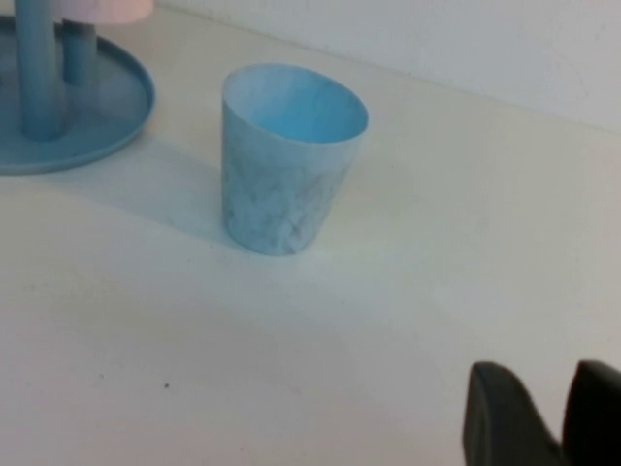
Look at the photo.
The maximum extent of the blue cup is roughly 11 cm.
The range from the camera to the blue cup is 36 cm.
The real-world width of the blue cup is close to 7 cm.
